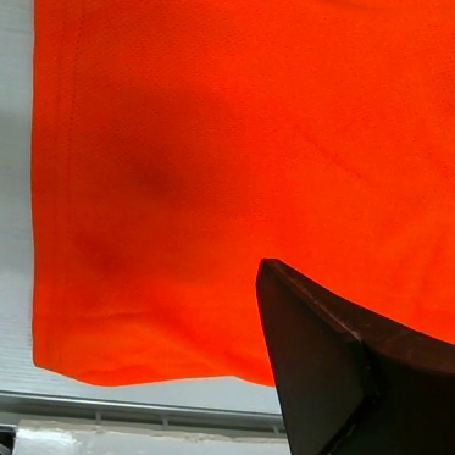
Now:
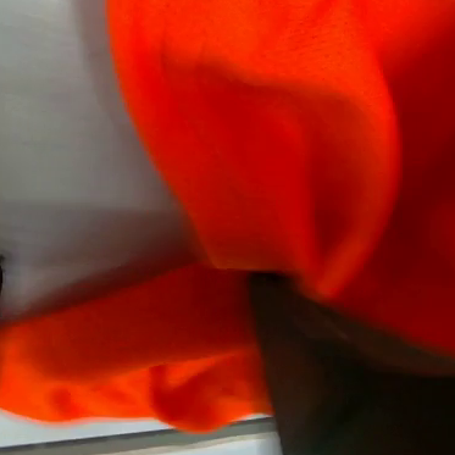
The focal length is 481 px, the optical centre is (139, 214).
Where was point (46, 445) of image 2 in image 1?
[97, 405]
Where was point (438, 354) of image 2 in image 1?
on the gripper
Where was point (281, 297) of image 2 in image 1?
on the gripper
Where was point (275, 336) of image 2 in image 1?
on the gripper
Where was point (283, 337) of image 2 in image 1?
on the gripper
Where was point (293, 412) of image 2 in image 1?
on the gripper
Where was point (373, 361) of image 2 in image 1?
on the gripper
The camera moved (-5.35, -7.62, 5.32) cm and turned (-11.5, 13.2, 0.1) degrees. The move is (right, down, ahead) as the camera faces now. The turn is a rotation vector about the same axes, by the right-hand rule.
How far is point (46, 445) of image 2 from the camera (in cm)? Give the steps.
Match in image 1: (97, 405)
Lens distortion: small
Corrected for the turn = (97, 405) rotated by (11.5, -13.2, -0.1) degrees = (-13, 306)
Shift in y = 306 - 445 = -139 px
Pixels from centre = 306 - 214 = 92 px
Depth = (focal length × move down - pixels from centre × move ahead) / shift = (481 × (-7.62) - 92 × 5.32) / (-139) = (-3665.22 - 489.44) / (-139) = -4154.66 / (-139) = 29.9 cm
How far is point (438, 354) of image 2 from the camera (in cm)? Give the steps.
Match in image 1: it moves with the camera, so can't triangulate
Estimated depth ≈ 7.5 cm
